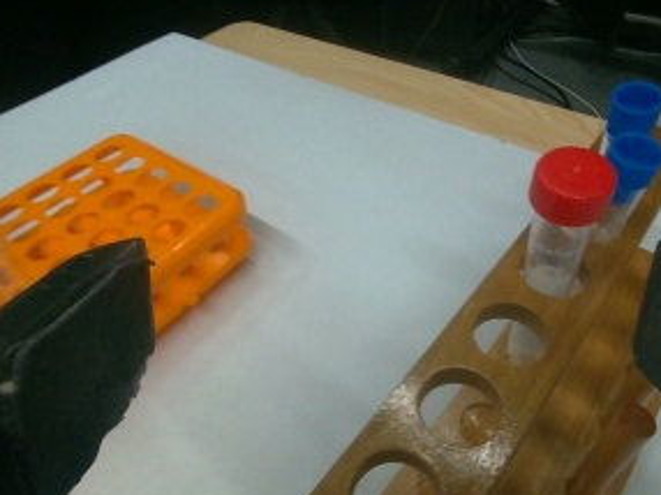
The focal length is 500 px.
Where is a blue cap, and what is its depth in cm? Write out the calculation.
Pixel: (636, 153)
Edges: (634, 134), (641, 189)
Apparent size = √((641 − 634)² + (189 − 134)²) = 55 px
Actual size ≈ 1.8 cm
Distance = focal length × actual size ÷ apparent size = 500 × 1.8 ÷ 55 = 16.4 cm
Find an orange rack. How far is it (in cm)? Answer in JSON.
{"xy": [123, 190], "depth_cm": 28.3}
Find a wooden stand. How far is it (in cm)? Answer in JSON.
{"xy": [523, 433], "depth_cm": 13.1}
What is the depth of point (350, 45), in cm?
159.5
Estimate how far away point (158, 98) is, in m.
0.459
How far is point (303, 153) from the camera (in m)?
0.376
